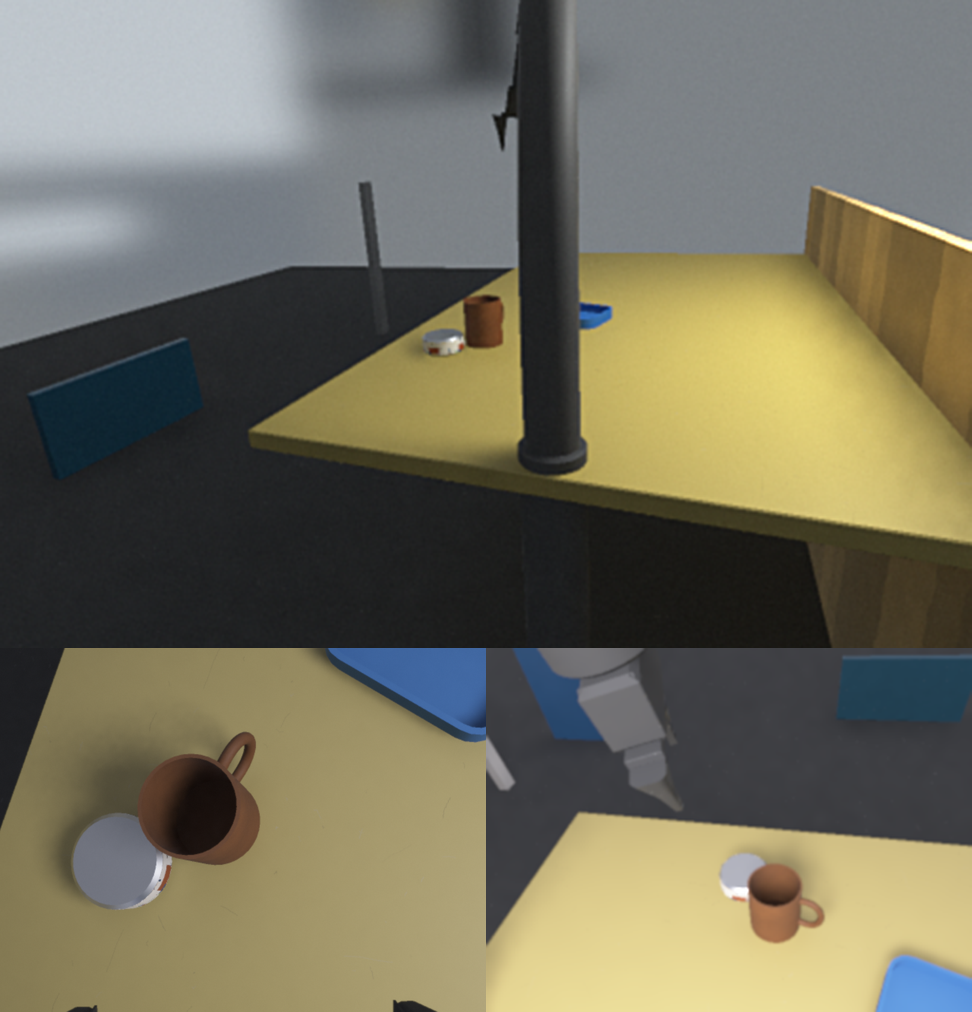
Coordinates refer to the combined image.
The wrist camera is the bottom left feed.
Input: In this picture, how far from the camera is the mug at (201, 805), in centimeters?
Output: 52.0
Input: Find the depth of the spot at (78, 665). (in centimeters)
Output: 56.2
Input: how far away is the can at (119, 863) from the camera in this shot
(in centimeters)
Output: 49.6
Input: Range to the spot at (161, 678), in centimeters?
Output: 54.5
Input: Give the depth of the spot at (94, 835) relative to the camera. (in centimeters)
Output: 50.3
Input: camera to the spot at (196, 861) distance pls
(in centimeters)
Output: 44.4
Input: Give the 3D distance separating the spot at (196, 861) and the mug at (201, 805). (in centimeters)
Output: 8.9
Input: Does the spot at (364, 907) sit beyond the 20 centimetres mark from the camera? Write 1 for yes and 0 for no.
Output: 1
